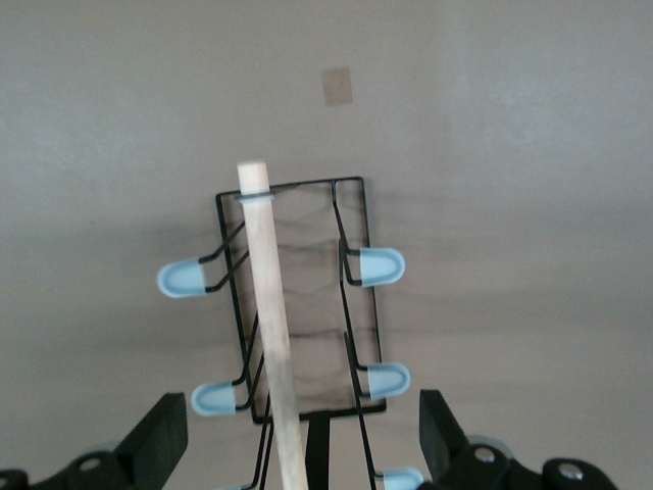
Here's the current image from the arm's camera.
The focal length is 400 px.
- Tell me whether the pegs @ x=380, y=268 is closer to the camera than point x=623, y=90.
a) No b) Yes
- b
- Looking at this photo, what's the depth of the rod @ x=267, y=306?
a) 31 in b) 19 in c) 12 in d) 7 in
- d
- I'd like the distance from the camera to point x=62, y=382.
a) 48 in b) 22 in c) 33 in d) 15 in
- d
- Can you tell how far point x=372, y=242 is from the camera?
a) 14 in b) 29 in
- a
- Does point x=581, y=362 fall at a range of less than 30 in from the camera?
a) No b) Yes
- b
- From where this photo was taken, how far away is point x=79, y=248?
a) 8 in b) 14 in
- b
- How long would a straight line from the rod @ x=267, y=306 to point x=623, y=90 be?
a) 7 in b) 14 in c) 3 in d) 1 in
- b
